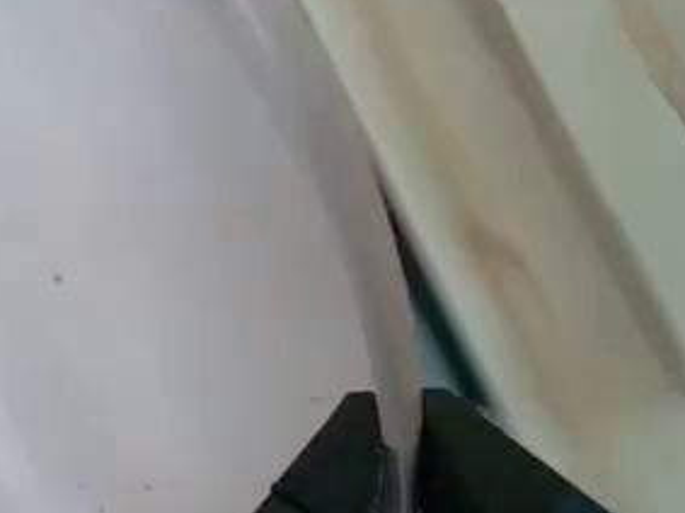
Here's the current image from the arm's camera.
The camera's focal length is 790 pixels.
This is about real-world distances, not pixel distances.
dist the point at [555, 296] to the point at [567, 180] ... 4 cm
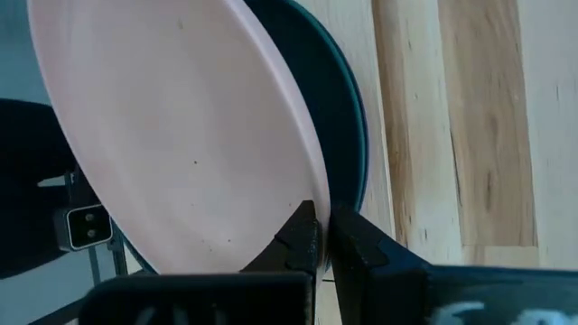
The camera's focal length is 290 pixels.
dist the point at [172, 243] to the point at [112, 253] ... 24 cm
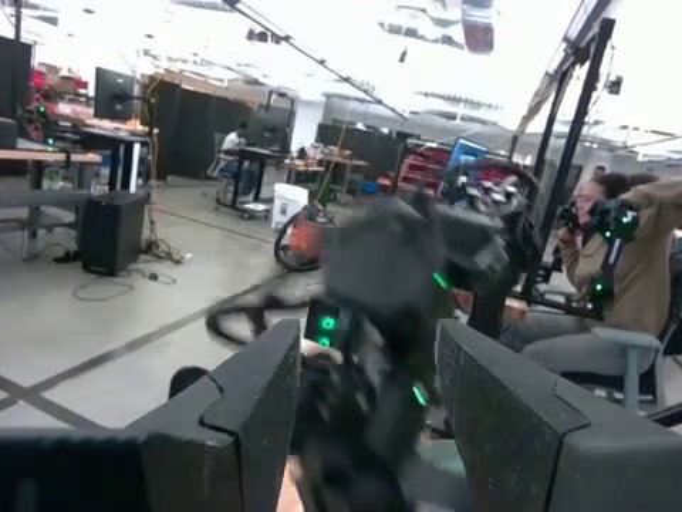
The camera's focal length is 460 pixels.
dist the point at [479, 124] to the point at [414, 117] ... 76 cm
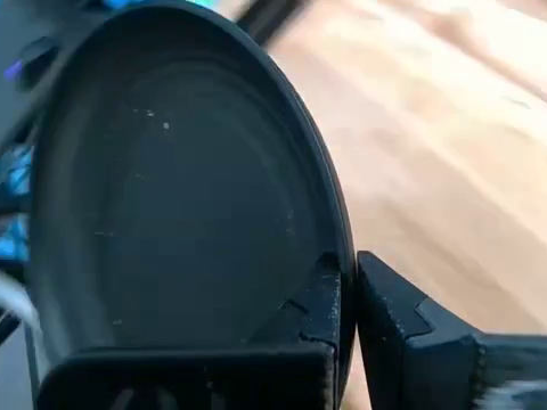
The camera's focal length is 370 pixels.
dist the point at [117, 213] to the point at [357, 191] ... 24 cm
